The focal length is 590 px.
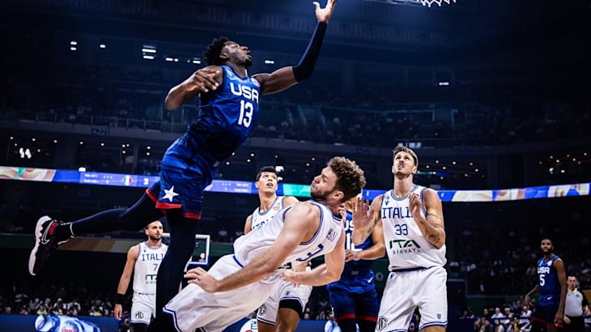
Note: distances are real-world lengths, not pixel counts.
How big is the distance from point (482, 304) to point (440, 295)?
76.9 ft

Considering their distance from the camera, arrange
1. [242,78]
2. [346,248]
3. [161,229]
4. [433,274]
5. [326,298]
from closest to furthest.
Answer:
1. [242,78]
2. [433,274]
3. [346,248]
4. [161,229]
5. [326,298]

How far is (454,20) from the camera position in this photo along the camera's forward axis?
36.8 m

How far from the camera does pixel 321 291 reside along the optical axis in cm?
3083

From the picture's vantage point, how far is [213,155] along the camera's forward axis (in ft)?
16.6

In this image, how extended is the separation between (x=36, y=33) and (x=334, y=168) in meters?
35.6

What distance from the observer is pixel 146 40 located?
1423 inches

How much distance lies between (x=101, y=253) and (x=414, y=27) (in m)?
22.7

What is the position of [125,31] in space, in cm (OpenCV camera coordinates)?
(-1009, -798, 3469)

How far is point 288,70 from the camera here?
5.62 meters

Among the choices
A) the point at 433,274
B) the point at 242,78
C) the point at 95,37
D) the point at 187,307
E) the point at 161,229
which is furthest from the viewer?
the point at 95,37

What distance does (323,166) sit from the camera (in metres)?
36.2

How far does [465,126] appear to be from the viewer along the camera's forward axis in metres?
35.3

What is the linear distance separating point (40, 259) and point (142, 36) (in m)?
31.8

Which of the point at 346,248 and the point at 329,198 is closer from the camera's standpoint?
the point at 329,198

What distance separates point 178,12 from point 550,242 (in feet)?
88.6

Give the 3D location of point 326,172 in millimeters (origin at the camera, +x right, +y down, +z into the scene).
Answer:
(243, 54, 4562)

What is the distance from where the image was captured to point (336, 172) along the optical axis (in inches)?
178

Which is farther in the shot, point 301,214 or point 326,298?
point 326,298

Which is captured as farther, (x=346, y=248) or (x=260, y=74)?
(x=346, y=248)

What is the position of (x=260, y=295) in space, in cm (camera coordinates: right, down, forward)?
(-26, 96, 435)

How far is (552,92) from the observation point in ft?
117

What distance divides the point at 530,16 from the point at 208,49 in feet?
116
